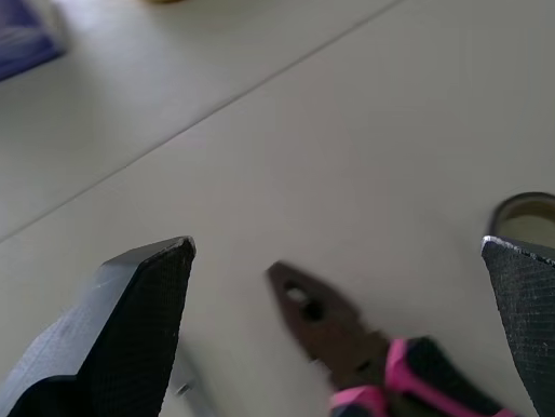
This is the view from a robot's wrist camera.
[request] Relative to the camera, is point (166, 25) nearer than point (309, 42)?
A. Yes
B. No
[reply] B
[request] Find the distance between point (188, 130) and the camera.
A. 15.9 in
B. 9.7 in
[reply] B
[request] Is it point (312, 286) or point (309, 55) that's farther from the camera?
A. point (312, 286)
B. point (309, 55)
[reply] B
[request] which is deeper point (1, 209) or point (9, 70)
A. point (1, 209)
B. point (9, 70)
[reply] B
[request] Any idea how far point (309, 42) is from point (312, 286)?
A. 6.7 in
B. 11.7 in
[reply] A
[request] Checking: how far is point (1, 209) from point (9, 70)?
A. 9.6 in
B. 4.5 in
C. 20.2 in
[reply] B
